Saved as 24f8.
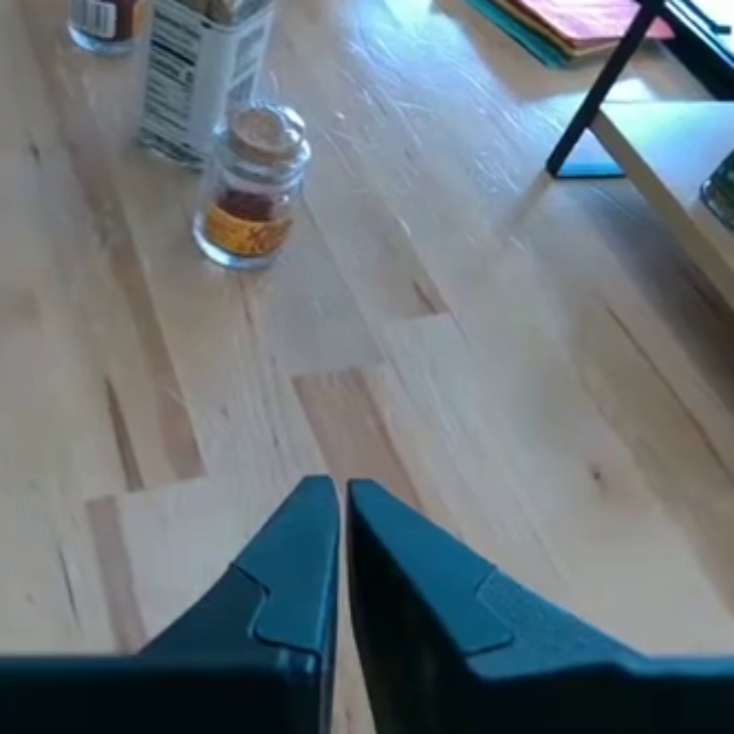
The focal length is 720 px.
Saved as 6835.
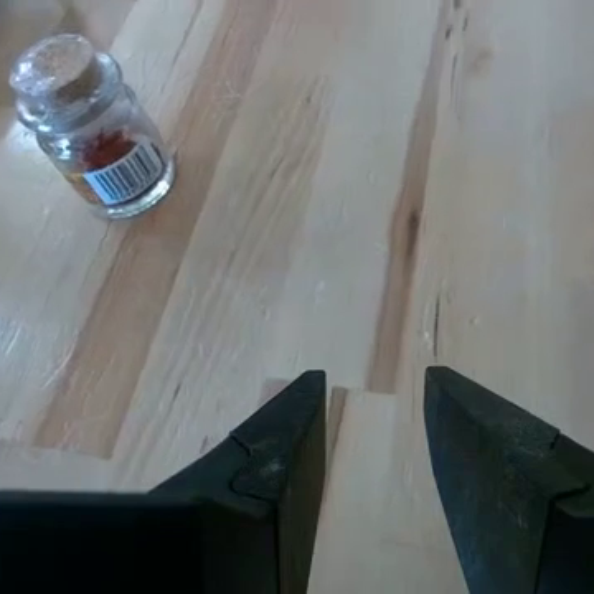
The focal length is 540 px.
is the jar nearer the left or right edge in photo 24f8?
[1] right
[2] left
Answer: [2] left
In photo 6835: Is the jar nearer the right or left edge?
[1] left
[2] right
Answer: [1] left
